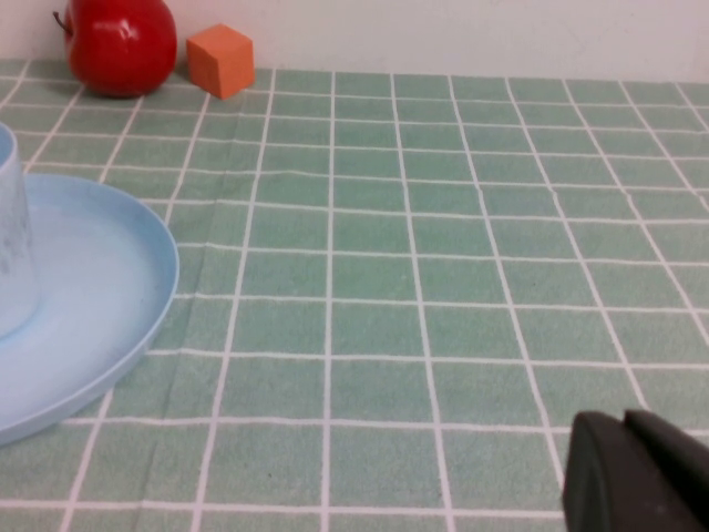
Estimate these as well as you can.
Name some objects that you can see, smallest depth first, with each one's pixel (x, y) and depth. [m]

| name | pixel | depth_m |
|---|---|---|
| light blue plate | [108, 265] | 0.367 |
| red apple | [115, 48] | 0.486 |
| orange cube | [219, 58] | 0.518 |

